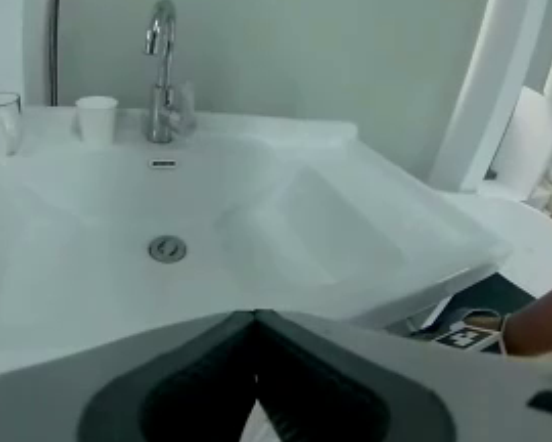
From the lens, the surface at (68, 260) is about 44.3cm away.
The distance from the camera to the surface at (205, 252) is 55.9cm.
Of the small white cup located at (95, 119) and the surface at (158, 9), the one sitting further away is the small white cup located at (95, 119).
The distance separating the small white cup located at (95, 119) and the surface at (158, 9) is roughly 22.6cm.
